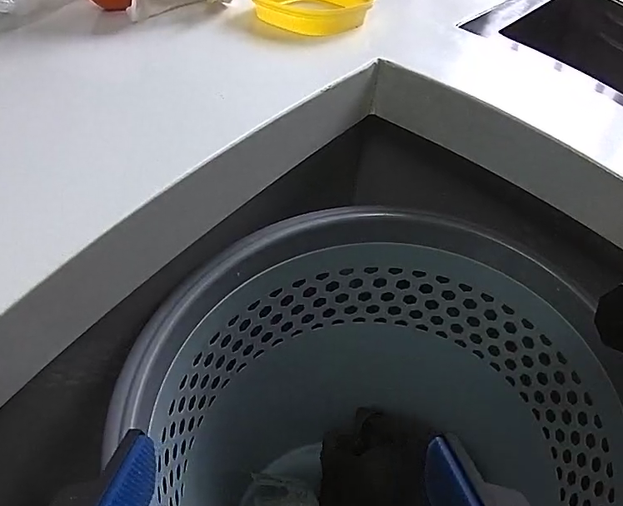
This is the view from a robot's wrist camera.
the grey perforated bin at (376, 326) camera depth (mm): 333
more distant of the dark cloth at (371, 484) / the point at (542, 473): dark cloth at (371, 484)
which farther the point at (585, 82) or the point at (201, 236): point at (585, 82)
